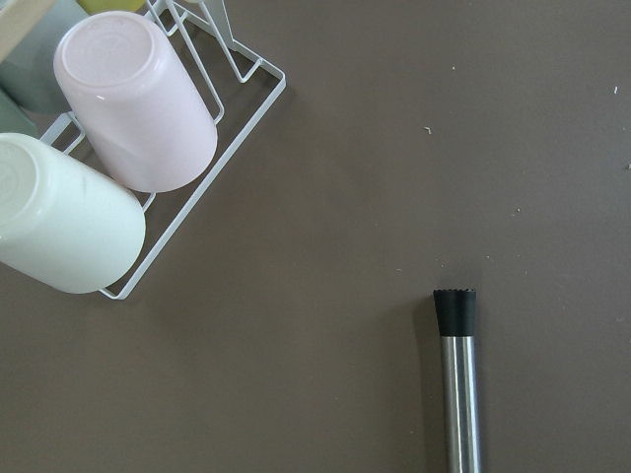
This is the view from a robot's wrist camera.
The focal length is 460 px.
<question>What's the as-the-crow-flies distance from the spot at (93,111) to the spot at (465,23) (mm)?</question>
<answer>336 millimeters</answer>
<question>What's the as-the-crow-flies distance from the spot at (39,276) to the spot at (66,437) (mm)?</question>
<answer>167 millimeters</answer>
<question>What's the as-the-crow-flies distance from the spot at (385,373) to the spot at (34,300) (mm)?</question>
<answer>281 millimeters</answer>
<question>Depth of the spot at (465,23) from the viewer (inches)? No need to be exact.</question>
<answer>16 inches</answer>
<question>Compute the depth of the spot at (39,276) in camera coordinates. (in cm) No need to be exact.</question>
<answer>24 centimeters</answer>
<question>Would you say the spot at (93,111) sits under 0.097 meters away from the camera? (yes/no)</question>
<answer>no</answer>
